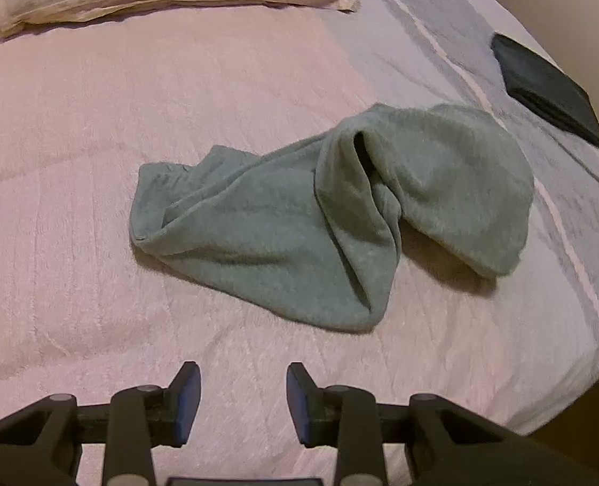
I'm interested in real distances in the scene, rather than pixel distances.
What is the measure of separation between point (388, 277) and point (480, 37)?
87.1 centimetres

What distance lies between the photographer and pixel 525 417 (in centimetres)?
42.5

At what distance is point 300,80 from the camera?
632 mm

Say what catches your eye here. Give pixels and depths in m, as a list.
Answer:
- bed (41, 267): 0.383 m
- crumpled green pants (308, 224): 0.436 m

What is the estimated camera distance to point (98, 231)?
0.423m

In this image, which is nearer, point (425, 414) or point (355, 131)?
point (425, 414)

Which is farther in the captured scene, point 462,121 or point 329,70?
point 329,70

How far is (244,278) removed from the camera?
0.406 m

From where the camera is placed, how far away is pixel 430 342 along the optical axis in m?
0.430

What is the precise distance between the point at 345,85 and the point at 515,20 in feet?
3.077

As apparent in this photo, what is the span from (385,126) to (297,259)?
0.181 meters

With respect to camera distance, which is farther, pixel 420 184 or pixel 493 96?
pixel 493 96

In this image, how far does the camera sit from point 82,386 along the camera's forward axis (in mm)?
320

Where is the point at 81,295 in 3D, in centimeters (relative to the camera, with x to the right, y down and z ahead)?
(-23.0, 5.2, 37.4)

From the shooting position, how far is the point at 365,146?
384 millimetres

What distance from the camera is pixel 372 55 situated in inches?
28.53

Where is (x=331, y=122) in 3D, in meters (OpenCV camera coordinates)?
(0.052, -0.185, 0.592)

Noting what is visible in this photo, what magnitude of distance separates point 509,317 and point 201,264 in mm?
397
